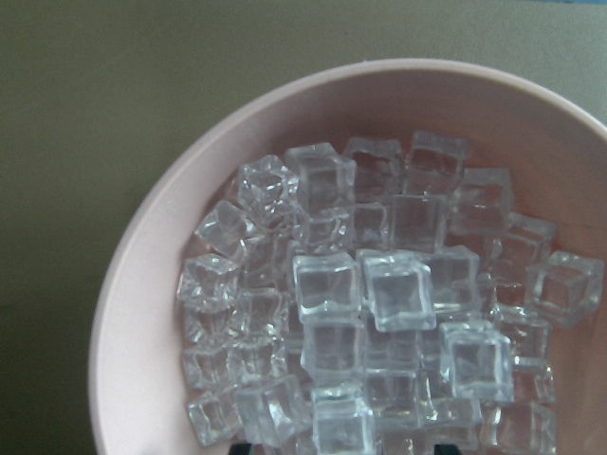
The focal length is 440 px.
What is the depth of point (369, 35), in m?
0.231
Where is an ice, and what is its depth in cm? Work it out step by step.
Position in the image: (565, 282)
Edges: (555, 322), (571, 253)
Size in pixels = sqrt((571 - 555)^2 + (322 - 253)^2) = 71 px
True size ≈ 3.0 cm
Distance from the camera = focal length * true size / size in pixels = 440 * 3.0 / 71 = 18.6 cm
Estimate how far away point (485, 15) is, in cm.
23.3
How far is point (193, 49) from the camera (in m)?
0.227
